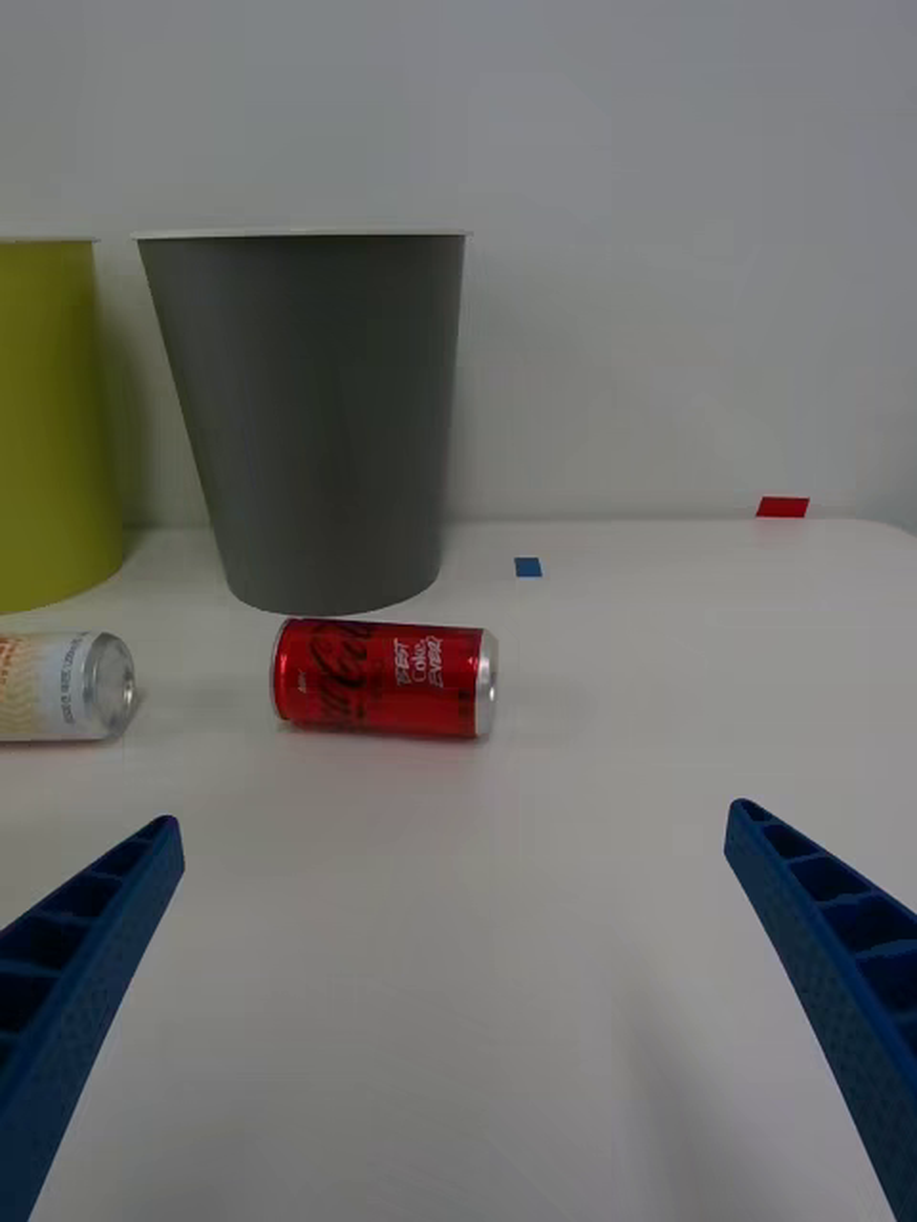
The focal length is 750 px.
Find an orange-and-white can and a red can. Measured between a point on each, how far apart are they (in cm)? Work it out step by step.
Orange-and-white can: pixel (63, 682), depth ≈ 34.5 cm
Red can: pixel (384, 678), depth ≈ 35.1 cm
Offset in the image plane ≈ 14.8 cm
Depth offset = 35.1 - 34.5 = 0.6 cm
Total distance = sqrt(offset in the image plane^2 + depth offset^2) = sqrt(14.8^2 + 0.6^2) = 14.8 cm
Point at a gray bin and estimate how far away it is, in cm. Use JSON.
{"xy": [316, 421], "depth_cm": 43.6}
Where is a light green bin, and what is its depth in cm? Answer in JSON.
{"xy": [50, 421], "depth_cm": 47.6}
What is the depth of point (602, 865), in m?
0.297
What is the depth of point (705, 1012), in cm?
23.9
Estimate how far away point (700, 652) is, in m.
0.454
